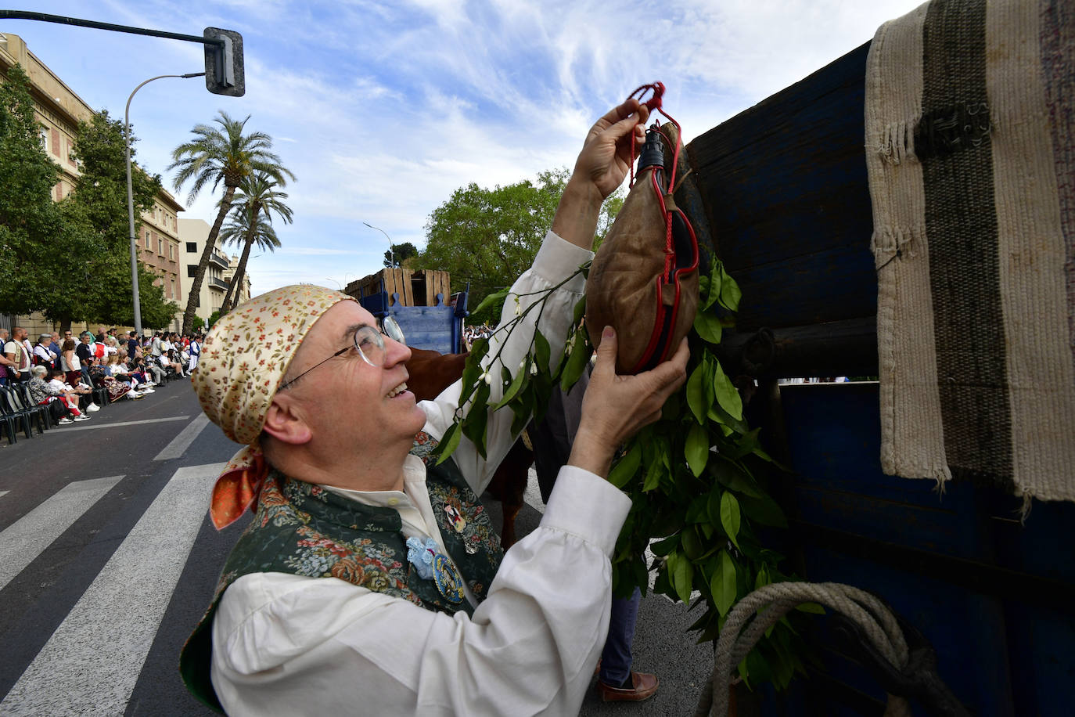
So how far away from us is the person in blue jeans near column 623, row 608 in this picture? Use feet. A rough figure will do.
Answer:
11
